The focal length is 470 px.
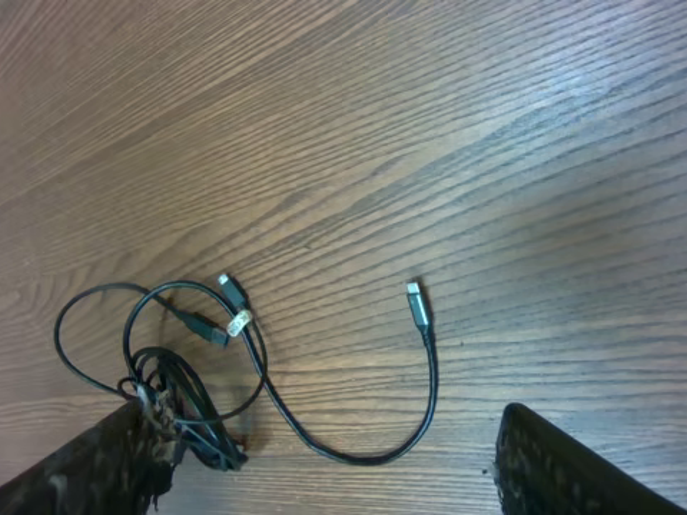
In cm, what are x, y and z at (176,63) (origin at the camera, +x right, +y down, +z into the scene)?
(-12.7, -14.8, 35.0)

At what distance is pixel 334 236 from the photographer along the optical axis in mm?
317

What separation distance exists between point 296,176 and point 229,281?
10.0 cm

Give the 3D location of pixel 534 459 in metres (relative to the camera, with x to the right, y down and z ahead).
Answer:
(0.033, 0.035, 0.080)

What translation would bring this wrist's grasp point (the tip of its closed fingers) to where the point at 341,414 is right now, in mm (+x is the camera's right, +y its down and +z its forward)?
(0, 80, 243)

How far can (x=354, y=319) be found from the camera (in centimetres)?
32.1

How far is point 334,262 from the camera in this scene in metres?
0.320

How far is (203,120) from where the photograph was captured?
34.8 cm

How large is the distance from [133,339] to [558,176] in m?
0.373

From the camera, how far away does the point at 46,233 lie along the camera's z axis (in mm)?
453

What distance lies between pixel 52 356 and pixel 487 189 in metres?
0.468

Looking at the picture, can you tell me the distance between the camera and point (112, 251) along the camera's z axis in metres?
0.416

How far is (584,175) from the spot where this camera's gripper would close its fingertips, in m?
0.214

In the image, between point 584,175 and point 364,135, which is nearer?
point 584,175

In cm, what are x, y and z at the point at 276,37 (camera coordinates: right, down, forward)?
(-4.5, -14.8, 31.0)

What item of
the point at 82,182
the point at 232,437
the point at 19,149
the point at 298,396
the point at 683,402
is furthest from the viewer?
the point at 19,149

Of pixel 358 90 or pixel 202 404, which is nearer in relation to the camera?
pixel 358 90

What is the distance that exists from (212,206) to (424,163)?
169 millimetres

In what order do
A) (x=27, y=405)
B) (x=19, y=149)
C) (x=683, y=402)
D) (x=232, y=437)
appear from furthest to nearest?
(x=27, y=405) → (x=19, y=149) → (x=232, y=437) → (x=683, y=402)

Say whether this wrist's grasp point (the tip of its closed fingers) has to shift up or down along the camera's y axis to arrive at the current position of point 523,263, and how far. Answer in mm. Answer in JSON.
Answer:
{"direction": "up", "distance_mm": 31}

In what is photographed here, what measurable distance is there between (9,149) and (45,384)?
9.83 inches

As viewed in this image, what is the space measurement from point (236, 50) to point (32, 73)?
0.777 ft

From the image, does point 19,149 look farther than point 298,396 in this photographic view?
Yes

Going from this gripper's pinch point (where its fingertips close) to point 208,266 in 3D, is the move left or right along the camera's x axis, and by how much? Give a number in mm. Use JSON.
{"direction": "left", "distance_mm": 106}

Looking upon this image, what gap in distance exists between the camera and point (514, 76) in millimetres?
253

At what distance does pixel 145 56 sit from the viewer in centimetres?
36.2

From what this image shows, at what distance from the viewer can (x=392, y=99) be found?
28.4 centimetres
